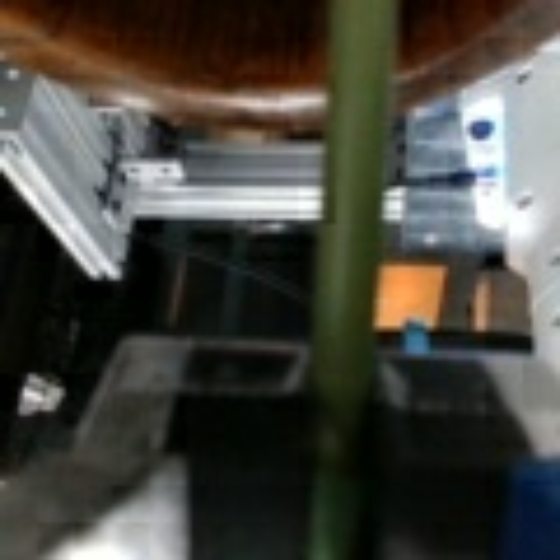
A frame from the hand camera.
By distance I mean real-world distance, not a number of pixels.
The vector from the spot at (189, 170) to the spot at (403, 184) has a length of 0.235m.
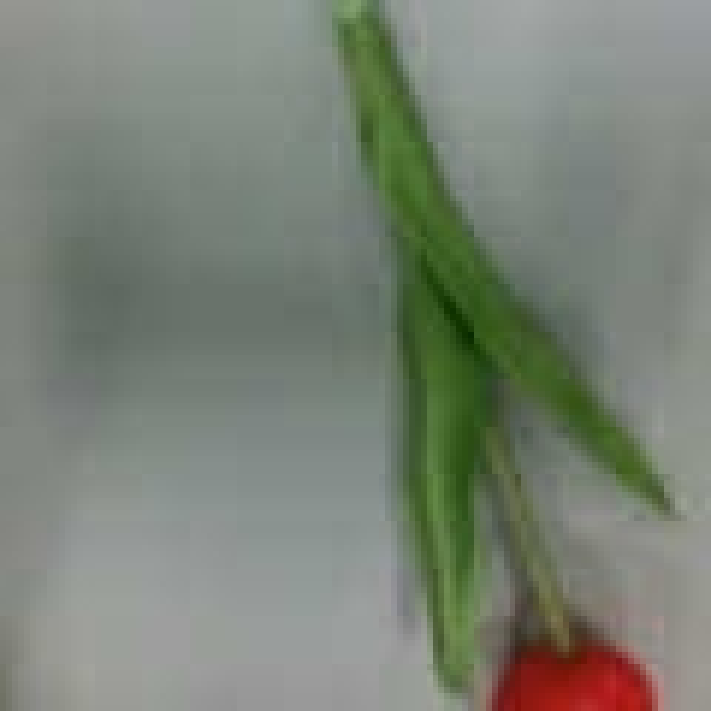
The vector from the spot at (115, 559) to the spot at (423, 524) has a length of 0.069m.
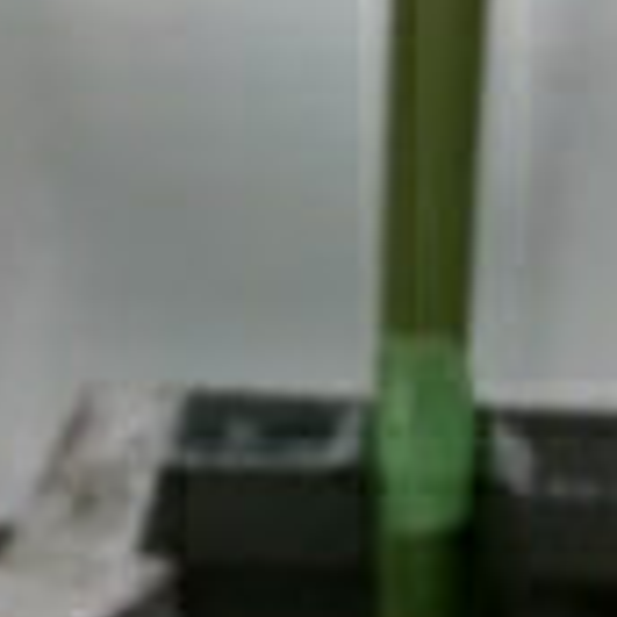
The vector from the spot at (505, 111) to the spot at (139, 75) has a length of 0.067m.
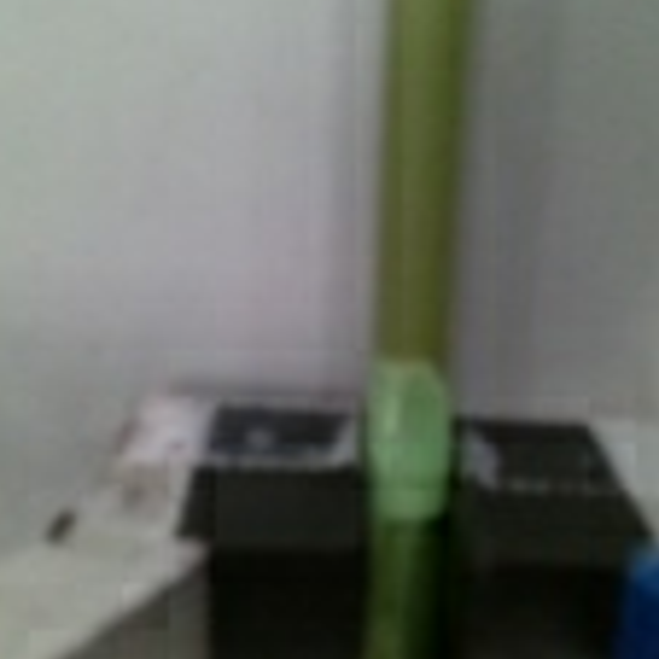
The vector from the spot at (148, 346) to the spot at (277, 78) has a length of 0.032m.
